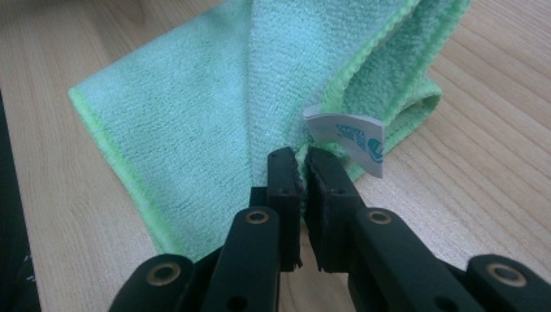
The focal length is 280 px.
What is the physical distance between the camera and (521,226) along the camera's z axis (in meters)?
0.10

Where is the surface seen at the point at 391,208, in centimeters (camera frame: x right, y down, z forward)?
(4.6, 2.1, 11.0)

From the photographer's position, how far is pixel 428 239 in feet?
0.34

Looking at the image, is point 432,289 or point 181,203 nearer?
point 432,289

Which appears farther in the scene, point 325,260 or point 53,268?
point 53,268

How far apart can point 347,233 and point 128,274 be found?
9.7cm

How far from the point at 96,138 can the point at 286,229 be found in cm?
10.4

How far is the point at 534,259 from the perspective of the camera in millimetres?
96

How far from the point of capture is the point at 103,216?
5.11 inches

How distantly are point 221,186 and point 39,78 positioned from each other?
16.1 cm

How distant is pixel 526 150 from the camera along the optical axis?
111 mm

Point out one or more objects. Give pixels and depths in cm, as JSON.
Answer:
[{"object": "white care label", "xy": [348, 143], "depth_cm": 8.3}]

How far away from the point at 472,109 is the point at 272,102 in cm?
8.9

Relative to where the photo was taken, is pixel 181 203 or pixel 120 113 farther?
pixel 120 113

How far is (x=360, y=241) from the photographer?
0.06 meters

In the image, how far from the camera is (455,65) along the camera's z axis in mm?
133

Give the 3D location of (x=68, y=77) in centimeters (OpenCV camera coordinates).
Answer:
(-12.9, -4.9, 17.5)

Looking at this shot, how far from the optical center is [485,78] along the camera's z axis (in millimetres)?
127
